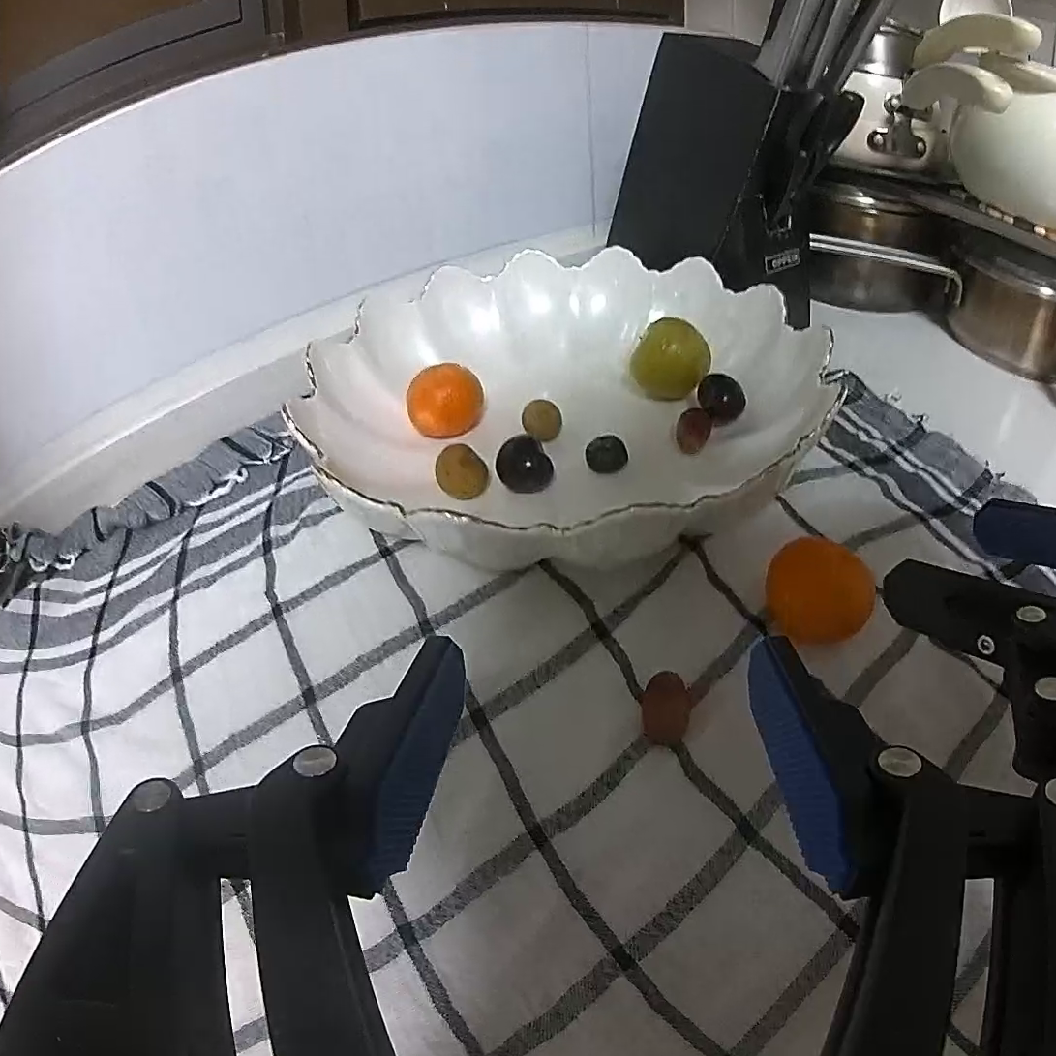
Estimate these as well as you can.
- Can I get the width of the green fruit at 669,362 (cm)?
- 4.8 cm
